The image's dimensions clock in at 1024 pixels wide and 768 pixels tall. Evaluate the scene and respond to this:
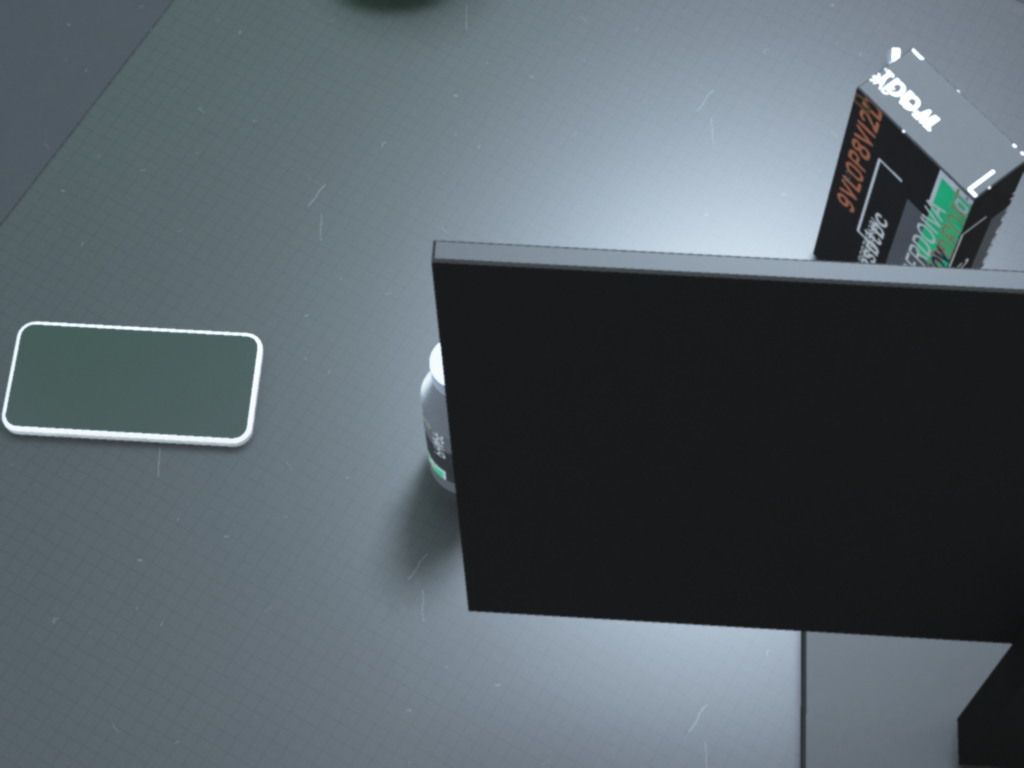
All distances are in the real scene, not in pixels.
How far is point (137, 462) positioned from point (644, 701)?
32.1 cm

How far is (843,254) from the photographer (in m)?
1.138

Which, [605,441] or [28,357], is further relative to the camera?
[28,357]

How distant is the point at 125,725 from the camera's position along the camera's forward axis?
105.6 cm

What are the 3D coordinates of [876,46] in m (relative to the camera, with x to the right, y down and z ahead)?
(0.231, -0.214, 1.234)

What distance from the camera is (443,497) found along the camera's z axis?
3.640 feet

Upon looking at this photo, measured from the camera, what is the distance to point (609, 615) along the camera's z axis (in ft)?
3.039

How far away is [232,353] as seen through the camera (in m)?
1.140

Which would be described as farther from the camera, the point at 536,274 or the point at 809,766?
the point at 809,766

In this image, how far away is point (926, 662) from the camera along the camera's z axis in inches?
41.53

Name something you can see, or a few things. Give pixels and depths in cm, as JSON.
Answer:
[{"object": "box", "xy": [917, 174], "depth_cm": 101.1}]

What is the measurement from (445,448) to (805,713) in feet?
0.788

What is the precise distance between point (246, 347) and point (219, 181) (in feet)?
0.396

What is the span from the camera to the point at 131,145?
1.211 meters

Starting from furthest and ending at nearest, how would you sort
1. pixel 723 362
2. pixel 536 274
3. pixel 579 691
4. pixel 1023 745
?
pixel 579 691, pixel 1023 745, pixel 723 362, pixel 536 274

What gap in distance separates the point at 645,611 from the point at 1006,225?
0.407 m

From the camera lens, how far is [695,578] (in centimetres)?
87.0

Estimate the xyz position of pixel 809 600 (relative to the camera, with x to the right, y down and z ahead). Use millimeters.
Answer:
(136, 99, 887)
